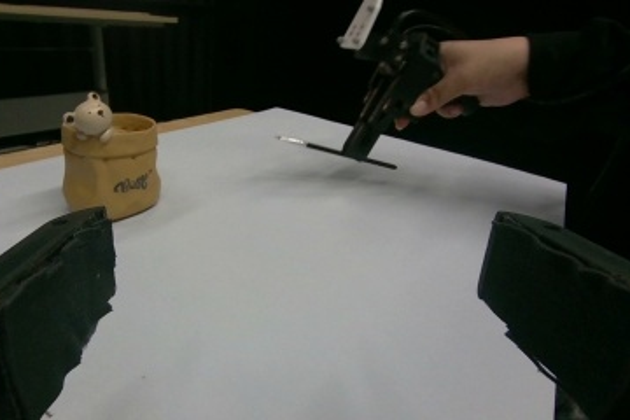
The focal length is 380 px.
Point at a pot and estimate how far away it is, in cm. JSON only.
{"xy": [111, 163], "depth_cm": 30.7}
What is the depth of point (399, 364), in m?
0.222
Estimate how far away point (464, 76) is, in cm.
38.0
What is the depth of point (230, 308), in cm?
25.1
